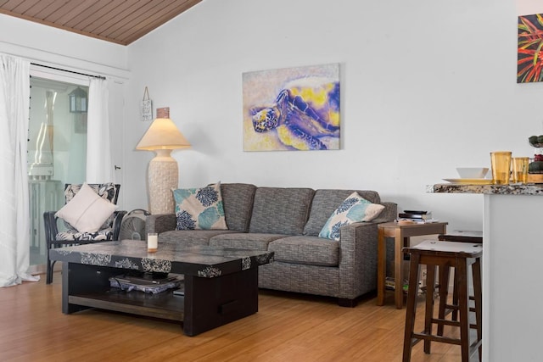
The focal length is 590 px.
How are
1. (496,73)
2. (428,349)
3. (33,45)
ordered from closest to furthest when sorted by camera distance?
1. (428,349)
2. (496,73)
3. (33,45)

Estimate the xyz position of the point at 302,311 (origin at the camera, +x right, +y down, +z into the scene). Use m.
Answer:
(0.22, 0.92, 4.17)

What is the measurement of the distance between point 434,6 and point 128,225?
3418 mm

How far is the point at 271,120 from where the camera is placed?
571 centimetres

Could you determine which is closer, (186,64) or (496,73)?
(496,73)

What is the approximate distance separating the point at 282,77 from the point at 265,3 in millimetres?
774

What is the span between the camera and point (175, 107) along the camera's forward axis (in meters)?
6.38

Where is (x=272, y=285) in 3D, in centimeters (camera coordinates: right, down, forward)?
(1, 81, 463)

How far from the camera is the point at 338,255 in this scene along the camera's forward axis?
4.34 meters

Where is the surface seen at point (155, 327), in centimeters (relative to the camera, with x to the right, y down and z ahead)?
(-72, 91, 370)

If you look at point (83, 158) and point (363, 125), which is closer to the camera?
point (363, 125)

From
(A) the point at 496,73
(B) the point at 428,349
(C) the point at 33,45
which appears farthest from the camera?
(C) the point at 33,45

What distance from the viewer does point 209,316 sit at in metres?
3.62

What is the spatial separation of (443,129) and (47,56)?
3722 mm

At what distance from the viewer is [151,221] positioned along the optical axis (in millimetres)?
5270

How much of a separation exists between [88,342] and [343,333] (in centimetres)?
148

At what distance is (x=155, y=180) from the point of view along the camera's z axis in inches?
231

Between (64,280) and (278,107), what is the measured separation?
2581 mm

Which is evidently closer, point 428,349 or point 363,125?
point 428,349

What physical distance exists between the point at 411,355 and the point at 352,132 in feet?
8.43

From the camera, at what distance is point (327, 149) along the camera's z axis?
5406mm

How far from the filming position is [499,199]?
2.23m

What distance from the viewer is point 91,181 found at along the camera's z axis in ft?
20.2
